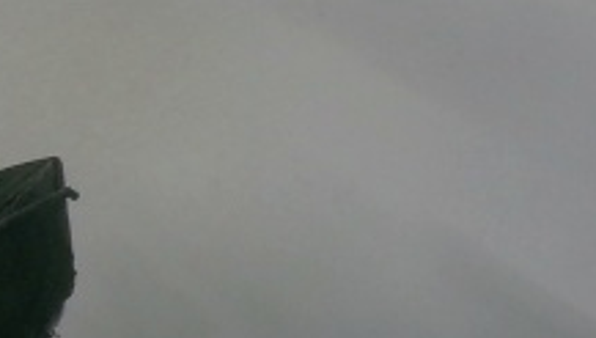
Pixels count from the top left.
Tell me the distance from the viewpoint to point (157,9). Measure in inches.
9.5
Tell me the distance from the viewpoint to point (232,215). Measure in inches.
6.8
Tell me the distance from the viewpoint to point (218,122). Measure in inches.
7.8
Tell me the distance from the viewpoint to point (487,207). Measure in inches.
7.1
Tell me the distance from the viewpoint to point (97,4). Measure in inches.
9.5
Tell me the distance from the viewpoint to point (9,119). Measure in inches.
7.7
